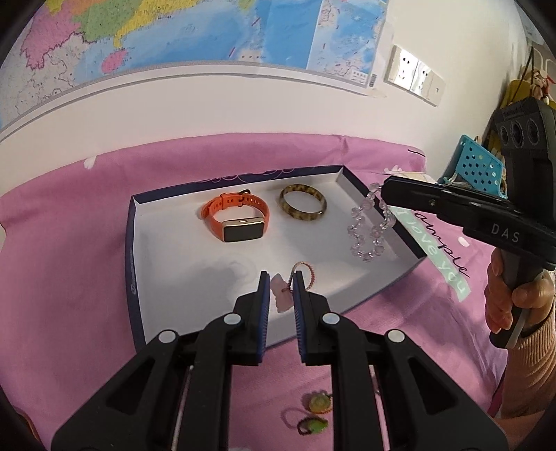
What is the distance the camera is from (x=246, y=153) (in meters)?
0.312

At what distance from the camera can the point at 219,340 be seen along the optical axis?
0.066 m

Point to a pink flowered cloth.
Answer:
(70, 278)

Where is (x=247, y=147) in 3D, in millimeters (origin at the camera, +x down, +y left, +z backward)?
(-117, 49, -309)

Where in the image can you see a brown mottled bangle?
[303, 207]

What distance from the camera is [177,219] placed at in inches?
8.61

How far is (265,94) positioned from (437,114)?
526 mm

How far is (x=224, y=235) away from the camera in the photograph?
205 millimetres

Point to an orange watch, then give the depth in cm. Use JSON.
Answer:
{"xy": [236, 222], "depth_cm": 20.2}

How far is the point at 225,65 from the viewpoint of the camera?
22.1cm

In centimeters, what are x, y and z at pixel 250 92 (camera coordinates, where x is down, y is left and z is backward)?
(-19.1, 4.2, -26.6)

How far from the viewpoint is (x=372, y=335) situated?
72 millimetres

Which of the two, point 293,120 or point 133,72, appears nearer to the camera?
point 133,72

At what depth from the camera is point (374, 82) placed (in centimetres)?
31.5

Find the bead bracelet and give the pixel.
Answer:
(368,229)

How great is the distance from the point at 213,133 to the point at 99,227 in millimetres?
209

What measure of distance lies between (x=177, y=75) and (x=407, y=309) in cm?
39.9

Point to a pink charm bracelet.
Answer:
[303, 275]

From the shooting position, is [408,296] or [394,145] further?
[394,145]

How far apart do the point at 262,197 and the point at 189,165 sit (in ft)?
0.403

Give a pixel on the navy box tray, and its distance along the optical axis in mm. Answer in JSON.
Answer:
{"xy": [129, 243], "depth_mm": 161}

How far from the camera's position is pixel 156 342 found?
0.060m

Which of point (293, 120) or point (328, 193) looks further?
point (293, 120)
